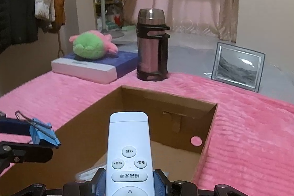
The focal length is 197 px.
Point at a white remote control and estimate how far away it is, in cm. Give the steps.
Location: (129, 168)
Endpoints: (106, 169), (153, 169)
Size in the image = 153 − 106 = 47 px
Actual size ≈ 3.5 cm
Distance from the camera = focal length × actual size ÷ size in the image = 197 × 3.5 ÷ 47 = 14.7 cm
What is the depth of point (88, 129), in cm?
36.3
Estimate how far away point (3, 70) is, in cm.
137.5
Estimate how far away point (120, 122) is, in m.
0.176
